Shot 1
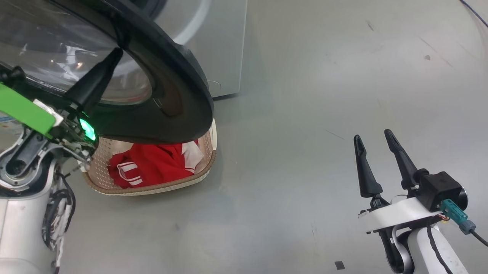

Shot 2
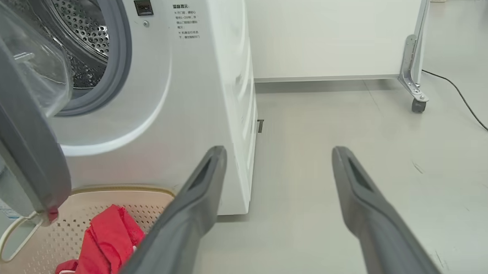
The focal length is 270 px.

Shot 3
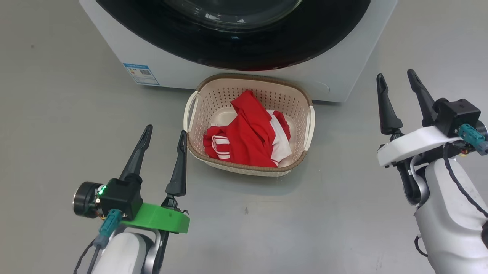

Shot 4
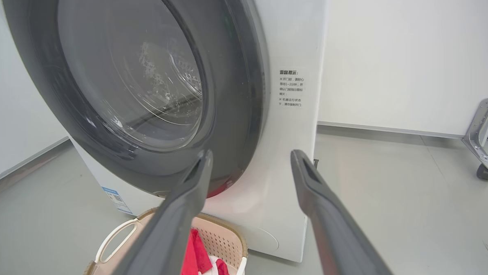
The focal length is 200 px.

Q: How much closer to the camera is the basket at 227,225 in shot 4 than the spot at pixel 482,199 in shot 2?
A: 159mm.
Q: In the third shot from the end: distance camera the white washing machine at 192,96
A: 414mm.
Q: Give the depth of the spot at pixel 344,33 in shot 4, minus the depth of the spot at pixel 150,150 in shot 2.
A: 185mm.
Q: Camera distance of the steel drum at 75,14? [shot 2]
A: 699mm.
